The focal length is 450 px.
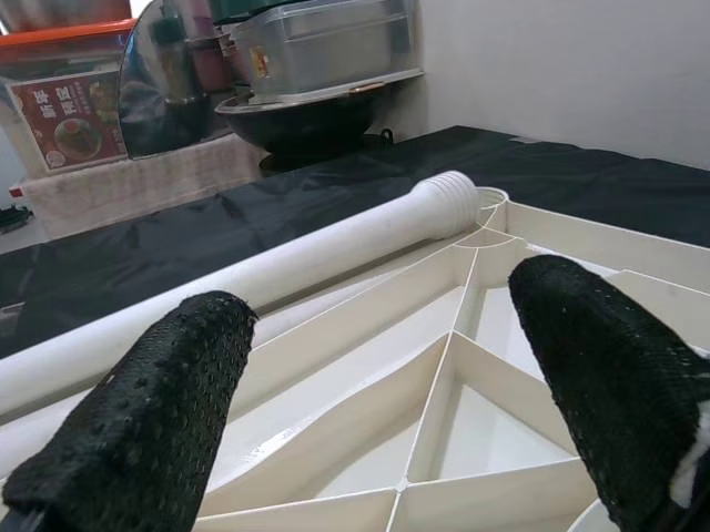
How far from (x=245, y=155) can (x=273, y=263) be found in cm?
89.1

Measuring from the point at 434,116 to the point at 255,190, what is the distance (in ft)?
1.36

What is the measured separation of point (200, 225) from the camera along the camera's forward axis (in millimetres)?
553

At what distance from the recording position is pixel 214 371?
82 millimetres

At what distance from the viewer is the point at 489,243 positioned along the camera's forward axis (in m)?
0.35

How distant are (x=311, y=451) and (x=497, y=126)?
66.4cm

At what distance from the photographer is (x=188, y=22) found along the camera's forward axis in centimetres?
106.3

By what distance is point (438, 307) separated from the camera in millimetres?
318

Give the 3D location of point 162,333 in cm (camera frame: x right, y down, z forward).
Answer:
(-3.4, 1.2, 7.6)

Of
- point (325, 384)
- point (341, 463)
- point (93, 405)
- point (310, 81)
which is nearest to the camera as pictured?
point (93, 405)

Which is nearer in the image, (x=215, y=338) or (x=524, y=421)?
(x=215, y=338)

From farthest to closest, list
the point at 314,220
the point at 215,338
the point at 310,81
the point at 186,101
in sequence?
1. the point at 186,101
2. the point at 310,81
3. the point at 314,220
4. the point at 215,338

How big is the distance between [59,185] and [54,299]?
27.42 inches

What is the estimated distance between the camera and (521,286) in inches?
3.92

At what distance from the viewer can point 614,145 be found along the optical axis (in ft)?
1.86

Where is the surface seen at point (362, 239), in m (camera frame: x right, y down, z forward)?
(0.000, -0.017, 0.324)

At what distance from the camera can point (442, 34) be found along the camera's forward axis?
30.89 inches

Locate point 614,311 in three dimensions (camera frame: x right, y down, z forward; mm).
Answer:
(41, 8, 73)

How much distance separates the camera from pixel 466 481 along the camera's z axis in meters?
0.17

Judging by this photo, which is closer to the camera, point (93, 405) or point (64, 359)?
point (93, 405)

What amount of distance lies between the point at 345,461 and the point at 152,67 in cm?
106.2

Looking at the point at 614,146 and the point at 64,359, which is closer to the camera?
the point at 64,359

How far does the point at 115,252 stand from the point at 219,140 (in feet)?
2.15
